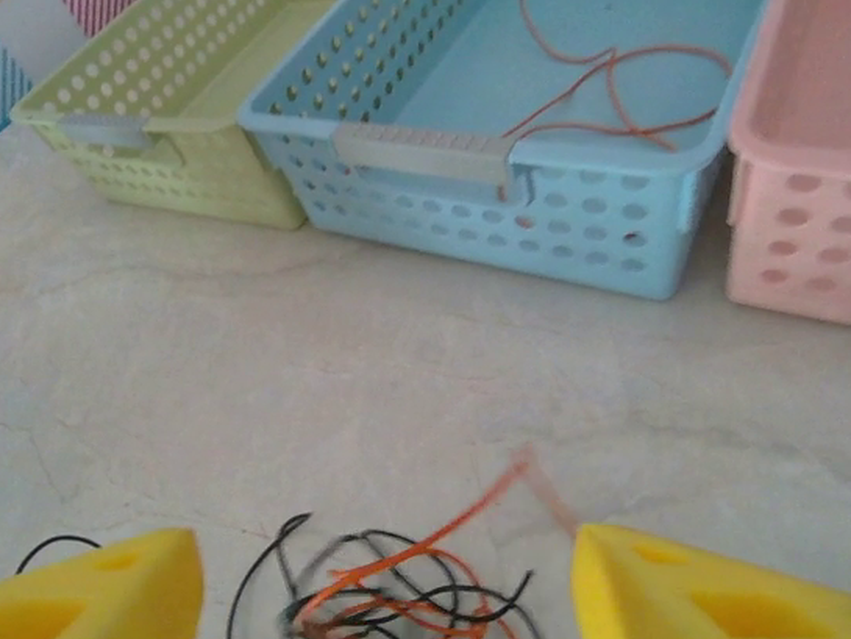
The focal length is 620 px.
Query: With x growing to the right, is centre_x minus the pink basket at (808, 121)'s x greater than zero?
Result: No.
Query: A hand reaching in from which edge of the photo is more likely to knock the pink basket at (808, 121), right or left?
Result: Right.
